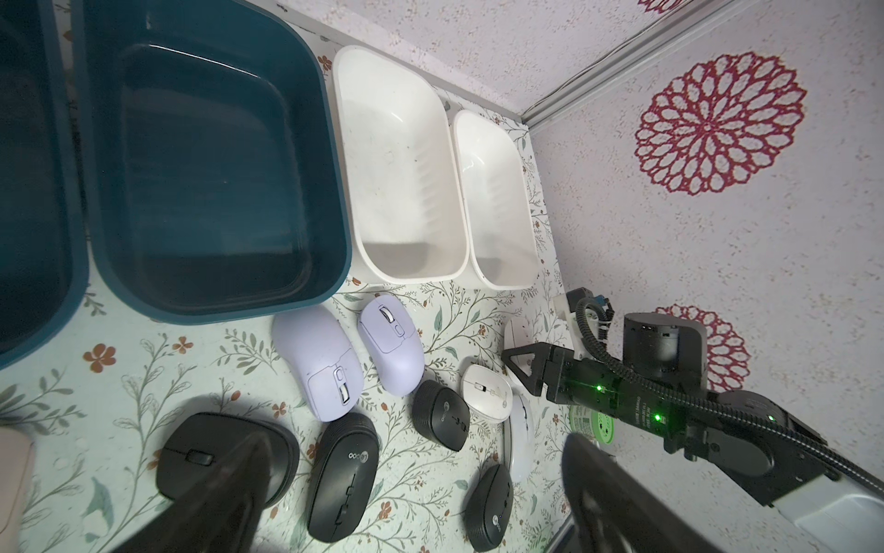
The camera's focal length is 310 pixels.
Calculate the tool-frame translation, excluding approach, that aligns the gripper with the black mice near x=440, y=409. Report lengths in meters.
right: 0.023 meters and down: 0.204 meters
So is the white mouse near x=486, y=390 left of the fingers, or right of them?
right
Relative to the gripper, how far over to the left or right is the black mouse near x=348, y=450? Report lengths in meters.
left: 0.066 meters
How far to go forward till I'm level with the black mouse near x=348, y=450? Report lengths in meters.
0.121 meters
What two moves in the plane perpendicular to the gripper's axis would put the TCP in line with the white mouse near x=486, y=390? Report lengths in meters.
right: 0.092 meters and down: 0.241 meters
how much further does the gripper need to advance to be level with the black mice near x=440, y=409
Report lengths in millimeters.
190 millimeters
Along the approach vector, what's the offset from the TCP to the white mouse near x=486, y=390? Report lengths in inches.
9.9 inches
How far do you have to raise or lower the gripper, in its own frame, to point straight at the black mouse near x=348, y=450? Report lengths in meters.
down: 0.173 meters
